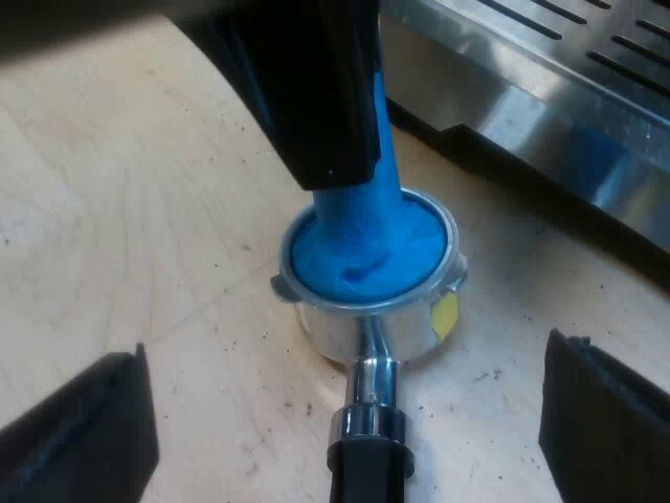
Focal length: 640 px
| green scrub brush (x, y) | no green scrub brush in view |
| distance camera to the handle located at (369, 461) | 7.0 inches |
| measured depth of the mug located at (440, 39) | no mug visible |
